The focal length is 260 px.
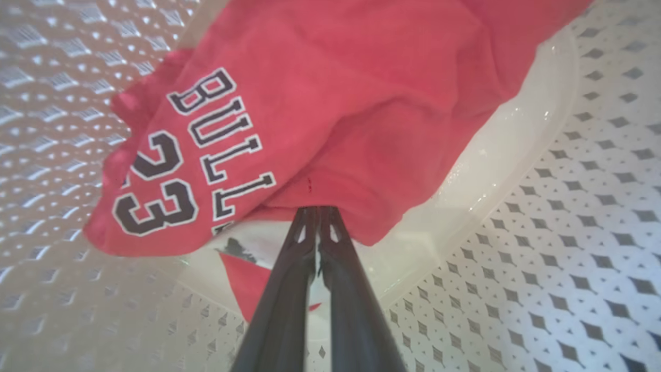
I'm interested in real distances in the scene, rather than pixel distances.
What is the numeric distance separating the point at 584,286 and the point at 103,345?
0.231 m

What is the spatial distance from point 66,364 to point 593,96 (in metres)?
0.270

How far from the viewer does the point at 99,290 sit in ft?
0.442

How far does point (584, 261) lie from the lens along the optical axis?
0.118m

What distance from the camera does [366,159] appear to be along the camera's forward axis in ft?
0.407

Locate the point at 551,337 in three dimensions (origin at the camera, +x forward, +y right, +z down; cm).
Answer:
(11.4, 9.7, 6.7)

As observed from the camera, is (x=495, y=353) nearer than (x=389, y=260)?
Yes

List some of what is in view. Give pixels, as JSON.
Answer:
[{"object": "clothing", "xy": [360, 98]}]

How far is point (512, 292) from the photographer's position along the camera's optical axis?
136 millimetres

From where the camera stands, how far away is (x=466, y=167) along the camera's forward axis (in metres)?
0.159

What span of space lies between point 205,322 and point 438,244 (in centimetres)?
16.1

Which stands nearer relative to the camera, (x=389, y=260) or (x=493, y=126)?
(x=493, y=126)

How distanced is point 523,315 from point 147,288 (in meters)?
0.207

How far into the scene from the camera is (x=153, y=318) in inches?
6.08

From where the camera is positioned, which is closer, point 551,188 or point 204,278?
point 551,188

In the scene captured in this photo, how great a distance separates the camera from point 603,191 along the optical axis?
4.74 inches

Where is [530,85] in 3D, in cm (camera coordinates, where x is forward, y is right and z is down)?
(13.6, 10.6, -5.3)

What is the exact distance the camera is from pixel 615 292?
10.4 cm
